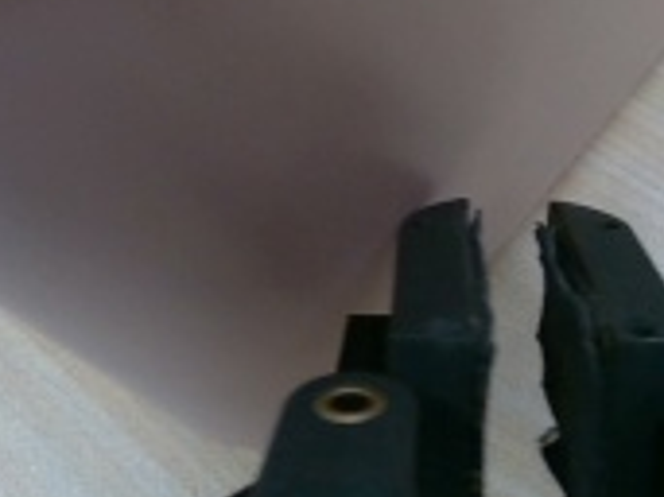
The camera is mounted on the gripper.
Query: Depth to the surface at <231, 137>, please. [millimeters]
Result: 70 mm
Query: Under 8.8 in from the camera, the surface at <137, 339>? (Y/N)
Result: Y
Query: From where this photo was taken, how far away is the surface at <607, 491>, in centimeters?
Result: 8 cm
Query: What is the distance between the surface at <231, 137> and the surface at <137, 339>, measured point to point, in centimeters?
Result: 3 cm
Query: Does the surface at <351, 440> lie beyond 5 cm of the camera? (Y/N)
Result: Y
